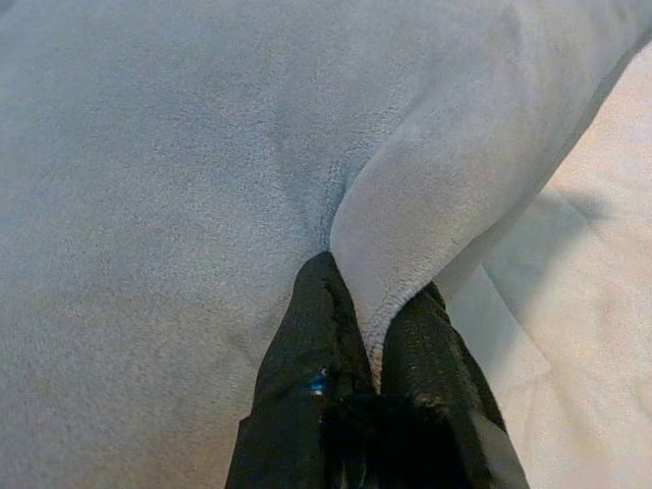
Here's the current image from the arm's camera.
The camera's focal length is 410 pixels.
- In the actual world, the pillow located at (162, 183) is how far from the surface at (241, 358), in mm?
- 49 mm
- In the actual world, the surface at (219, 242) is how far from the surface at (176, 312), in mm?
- 19 mm
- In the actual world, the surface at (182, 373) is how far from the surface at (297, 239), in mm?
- 39 mm
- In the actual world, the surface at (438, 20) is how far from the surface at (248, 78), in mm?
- 59 mm
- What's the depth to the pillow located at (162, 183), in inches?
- 4.2 in
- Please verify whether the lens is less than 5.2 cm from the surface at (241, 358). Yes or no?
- no
